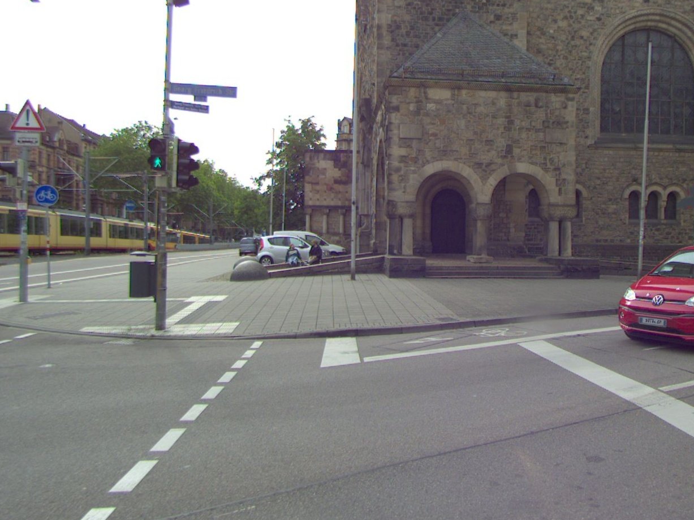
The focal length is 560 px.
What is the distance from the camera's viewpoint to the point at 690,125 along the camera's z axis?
27923mm

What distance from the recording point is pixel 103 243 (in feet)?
186

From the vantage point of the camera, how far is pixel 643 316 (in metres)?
7.58

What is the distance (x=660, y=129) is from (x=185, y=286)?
25381mm

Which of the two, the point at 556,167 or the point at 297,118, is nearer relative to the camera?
the point at 556,167

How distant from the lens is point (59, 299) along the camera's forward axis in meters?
13.7

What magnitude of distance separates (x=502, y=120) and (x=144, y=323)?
14.5 meters

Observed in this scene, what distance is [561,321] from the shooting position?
10.1m

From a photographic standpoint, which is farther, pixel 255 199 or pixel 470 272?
pixel 255 199

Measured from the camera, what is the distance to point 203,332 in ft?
31.3

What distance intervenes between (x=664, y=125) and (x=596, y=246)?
295 inches

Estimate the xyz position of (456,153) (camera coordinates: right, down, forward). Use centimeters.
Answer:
(396, -369, 1973)

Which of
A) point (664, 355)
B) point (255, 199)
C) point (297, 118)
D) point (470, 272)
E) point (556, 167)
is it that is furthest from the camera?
point (255, 199)

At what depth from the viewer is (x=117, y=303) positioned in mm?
13013

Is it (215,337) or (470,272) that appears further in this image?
(470,272)

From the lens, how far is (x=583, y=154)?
27.1m

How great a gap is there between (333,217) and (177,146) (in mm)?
26106

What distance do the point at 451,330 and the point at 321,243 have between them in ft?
70.9

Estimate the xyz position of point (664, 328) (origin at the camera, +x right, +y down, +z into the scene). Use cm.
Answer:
(442, 93, 746)

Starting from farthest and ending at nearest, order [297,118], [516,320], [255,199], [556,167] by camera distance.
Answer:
[255,199], [297,118], [556,167], [516,320]

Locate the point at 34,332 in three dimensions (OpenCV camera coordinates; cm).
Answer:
(-520, 115, 986)

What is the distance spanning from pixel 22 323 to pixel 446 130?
559 inches

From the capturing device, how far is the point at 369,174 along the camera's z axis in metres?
27.3
